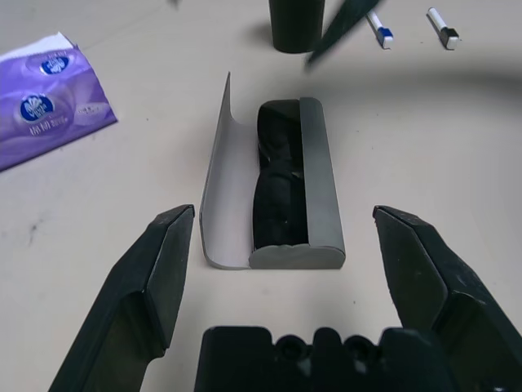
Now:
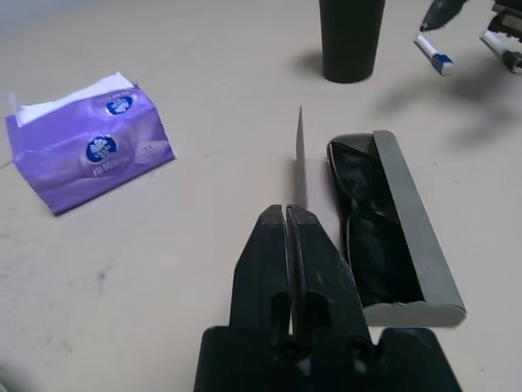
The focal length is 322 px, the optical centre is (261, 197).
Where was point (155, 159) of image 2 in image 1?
[96, 121]
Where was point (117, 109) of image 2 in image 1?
[52, 69]
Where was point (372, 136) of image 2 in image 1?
[298, 103]
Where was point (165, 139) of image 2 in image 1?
[105, 101]
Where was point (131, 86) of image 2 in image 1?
[70, 46]
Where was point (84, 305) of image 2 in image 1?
[14, 254]
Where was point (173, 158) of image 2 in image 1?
[115, 120]
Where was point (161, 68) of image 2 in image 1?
[116, 32]
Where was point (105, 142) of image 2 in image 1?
[40, 101]
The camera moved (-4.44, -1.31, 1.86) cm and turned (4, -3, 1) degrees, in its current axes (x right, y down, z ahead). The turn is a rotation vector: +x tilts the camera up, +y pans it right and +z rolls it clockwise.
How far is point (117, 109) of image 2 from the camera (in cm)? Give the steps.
Match in image 1: (52, 69)
Lens distortion: small
Without the rotation = (52, 69) rotated by (-4, 3, -1) degrees = (78, 101)
Disparity in x = 78 − 117 = -39 px
Pixels from centre = 78 − 261 = -183 px
Depth = (focal length × move right − pixels from centre × move ahead) / disparity = (322 × (-4.44) − (-183) × 1.86) / (-39) = (-1429.68 − (-340.38)) / (-39) = -1089.3 / (-39) = 27.9 cm
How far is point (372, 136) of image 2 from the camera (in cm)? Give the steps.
Match in image 1: (298, 103)
Lens distortion: small
Without the rotation = (298, 103) rotated by (-4, 3, -1) degrees = (313, 126)
Disparity in x = 313 − 372 = -59 px
Pixels from centre = 313 − 261 = 52 px
Depth = (focal length × move right − pixels from centre × move ahead) / disparity = (322 × (-4.44) − 52 × 1.86) / (-59) = (-1429.68 − 96.72) / (-59) = -1526.4 / (-59) = 25.9 cm
